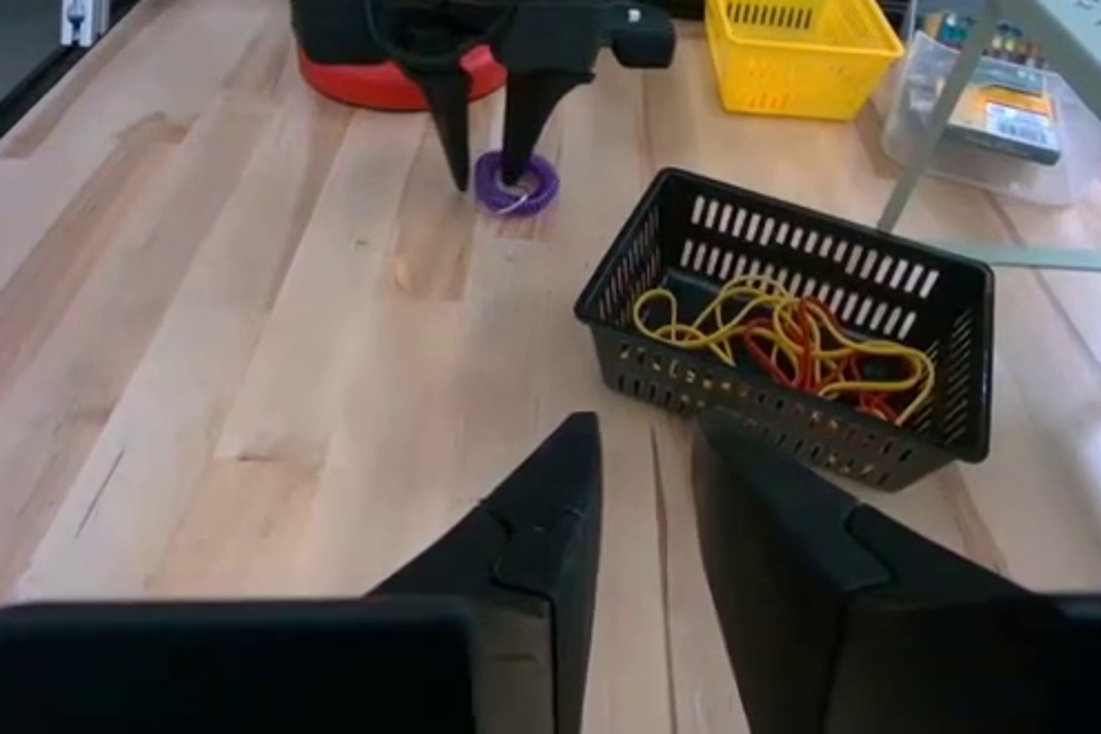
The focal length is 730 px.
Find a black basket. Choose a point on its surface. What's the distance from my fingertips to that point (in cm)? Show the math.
Where the fingertips would meet: pixel (663, 449), depth ≈ 10.9 cm
Black basket: pixel (708, 232), depth ≈ 35.1 cm
Ahead = object depth − fingertip depth = 35.1 − 10.9 = 24.2 cm
Right of the fingertips ≈ 4.5 cm
Down from the fingertips ≈ -6.4 cm
Straight-line distance = √(ahead² + right² + down²) = √(24.2² + 4.5² + (-6.4)²) = 25.4 cm
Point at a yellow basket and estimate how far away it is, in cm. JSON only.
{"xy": [777, 3], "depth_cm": 55.6}
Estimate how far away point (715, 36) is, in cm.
50.4
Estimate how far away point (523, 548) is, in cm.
6.6
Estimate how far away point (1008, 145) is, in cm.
42.1
